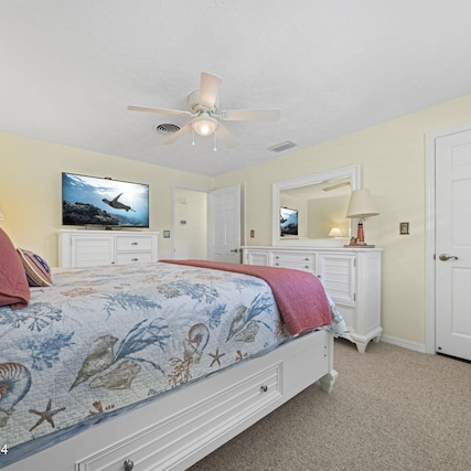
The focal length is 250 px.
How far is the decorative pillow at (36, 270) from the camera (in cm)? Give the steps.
Edges: (17, 248), (51, 285)
Real span ~ 23.8 cm
Apparent span = sqrt((51 - 17)**2 + (285 - 248)**2) = 50 px
Distance = focal length * real span / apparent span = 250 * 23.8 / 50 = 119.0 cm
